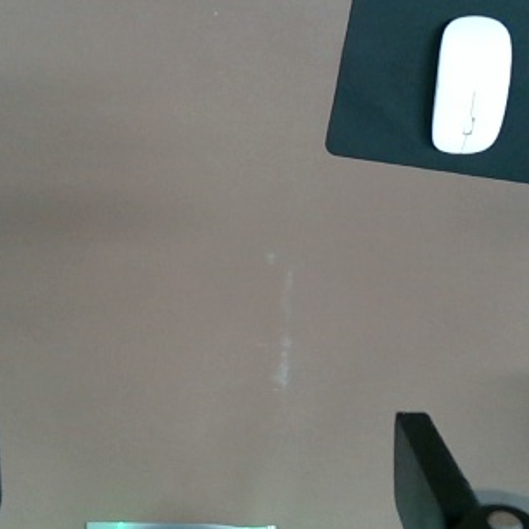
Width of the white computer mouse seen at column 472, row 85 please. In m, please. 0.056 m
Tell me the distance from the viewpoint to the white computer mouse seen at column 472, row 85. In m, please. 0.532 m
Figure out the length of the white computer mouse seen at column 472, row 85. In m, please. 0.111 m
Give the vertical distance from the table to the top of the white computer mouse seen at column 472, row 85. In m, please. 0.023 m
